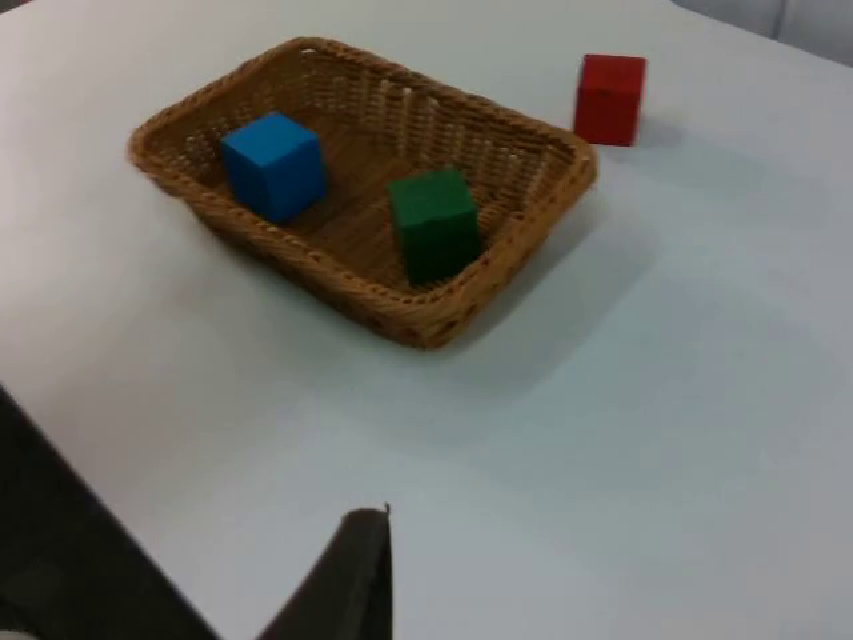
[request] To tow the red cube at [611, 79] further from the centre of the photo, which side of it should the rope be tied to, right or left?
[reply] Right
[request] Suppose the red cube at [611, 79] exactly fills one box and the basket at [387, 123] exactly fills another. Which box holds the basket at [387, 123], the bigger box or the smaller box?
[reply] The bigger box
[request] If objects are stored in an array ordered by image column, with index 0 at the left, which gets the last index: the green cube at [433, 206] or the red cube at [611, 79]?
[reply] The red cube
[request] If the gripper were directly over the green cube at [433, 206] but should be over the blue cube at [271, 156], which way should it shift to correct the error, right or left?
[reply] Left
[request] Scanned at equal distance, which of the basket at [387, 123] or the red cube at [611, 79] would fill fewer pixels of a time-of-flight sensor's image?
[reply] The red cube
